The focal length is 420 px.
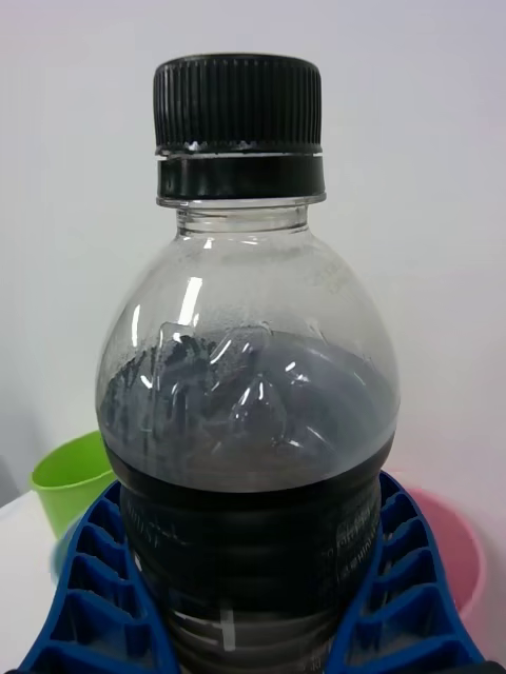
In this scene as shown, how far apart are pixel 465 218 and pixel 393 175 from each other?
60 mm

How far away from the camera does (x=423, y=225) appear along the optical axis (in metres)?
0.296

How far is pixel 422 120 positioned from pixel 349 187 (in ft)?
0.218

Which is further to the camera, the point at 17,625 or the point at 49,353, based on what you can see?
the point at 49,353

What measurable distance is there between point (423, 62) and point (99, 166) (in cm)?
39.6

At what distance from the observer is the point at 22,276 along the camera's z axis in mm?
778

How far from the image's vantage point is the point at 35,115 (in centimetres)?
57.5

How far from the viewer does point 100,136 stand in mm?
502

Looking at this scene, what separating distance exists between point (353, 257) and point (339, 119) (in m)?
0.105

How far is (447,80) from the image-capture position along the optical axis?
0.857 feet

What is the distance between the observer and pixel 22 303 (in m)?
0.822

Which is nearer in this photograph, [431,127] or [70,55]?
[431,127]

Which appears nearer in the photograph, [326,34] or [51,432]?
[326,34]

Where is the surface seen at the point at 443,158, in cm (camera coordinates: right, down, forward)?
(13.1, -12.2, 27.5)

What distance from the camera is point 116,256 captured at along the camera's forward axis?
21.99 inches

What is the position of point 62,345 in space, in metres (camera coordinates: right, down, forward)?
(-0.344, 0.011, 0.764)

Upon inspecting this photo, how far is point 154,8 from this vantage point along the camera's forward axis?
0.391 meters
